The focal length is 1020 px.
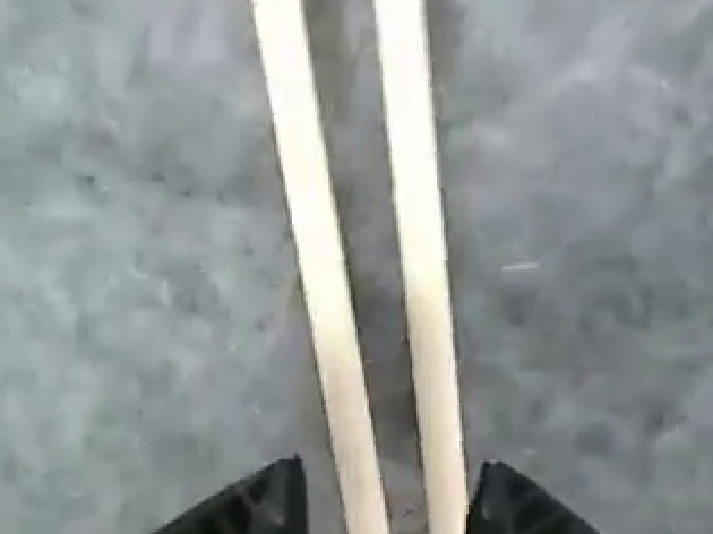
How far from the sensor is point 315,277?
0.437 ft

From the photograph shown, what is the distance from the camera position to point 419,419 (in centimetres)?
14.0

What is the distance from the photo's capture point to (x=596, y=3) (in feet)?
0.430

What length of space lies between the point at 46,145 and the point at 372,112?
0.134 feet

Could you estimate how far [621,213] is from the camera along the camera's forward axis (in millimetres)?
136

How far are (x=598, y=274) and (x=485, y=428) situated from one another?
2.6cm

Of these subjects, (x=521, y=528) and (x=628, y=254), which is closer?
(x=521, y=528)

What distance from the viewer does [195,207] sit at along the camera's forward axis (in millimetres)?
132

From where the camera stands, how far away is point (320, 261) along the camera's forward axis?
0.133 metres

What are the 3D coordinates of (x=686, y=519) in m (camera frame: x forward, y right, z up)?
(0.147, 0.048, -0.037)

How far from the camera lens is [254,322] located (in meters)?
0.135

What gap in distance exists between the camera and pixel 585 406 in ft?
0.464

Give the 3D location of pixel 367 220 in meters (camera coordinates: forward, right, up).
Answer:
(0.134, 0.001, 0.006)

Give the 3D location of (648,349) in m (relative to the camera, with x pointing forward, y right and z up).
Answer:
(0.140, 0.041, -0.011)

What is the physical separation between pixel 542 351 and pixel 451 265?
18mm

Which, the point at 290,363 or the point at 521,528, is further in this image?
the point at 290,363

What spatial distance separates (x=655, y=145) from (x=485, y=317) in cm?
3.2

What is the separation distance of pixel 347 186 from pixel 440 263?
0.62 inches

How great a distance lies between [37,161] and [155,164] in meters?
0.014

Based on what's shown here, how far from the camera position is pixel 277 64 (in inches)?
5.10
